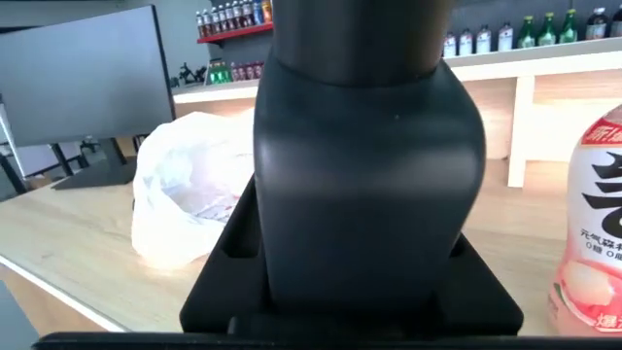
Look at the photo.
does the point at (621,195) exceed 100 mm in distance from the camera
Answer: Yes.
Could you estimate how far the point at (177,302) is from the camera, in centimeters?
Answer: 37.3
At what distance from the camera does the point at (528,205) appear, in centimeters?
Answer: 42.2
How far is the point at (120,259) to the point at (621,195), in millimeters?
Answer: 565
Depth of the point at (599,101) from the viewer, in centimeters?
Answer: 43.5
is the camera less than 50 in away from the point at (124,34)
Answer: Yes.
